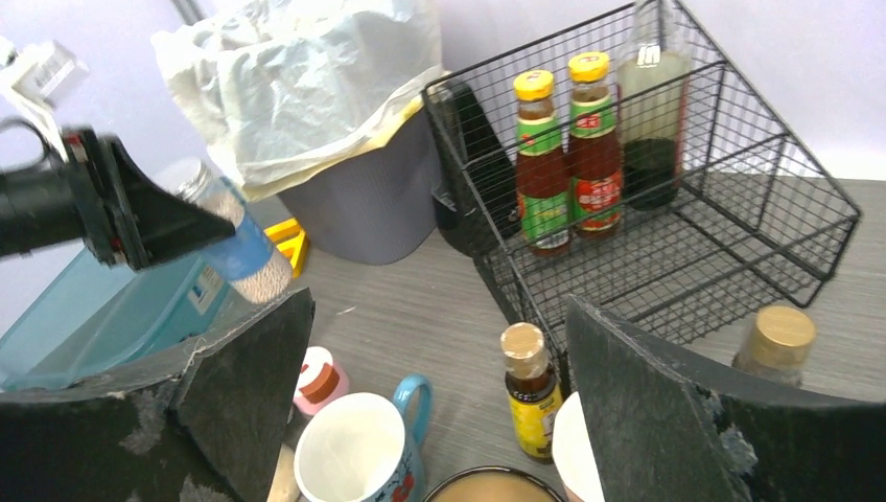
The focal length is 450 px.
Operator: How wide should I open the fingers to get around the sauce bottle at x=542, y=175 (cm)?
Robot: About 4.3 centimetres
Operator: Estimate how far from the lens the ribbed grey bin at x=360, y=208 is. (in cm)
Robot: About 53.5 centimetres
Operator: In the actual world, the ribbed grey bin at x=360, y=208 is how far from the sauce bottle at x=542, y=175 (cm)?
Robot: About 22.4 centimetres
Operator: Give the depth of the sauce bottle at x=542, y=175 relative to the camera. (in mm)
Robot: About 418 millimetres
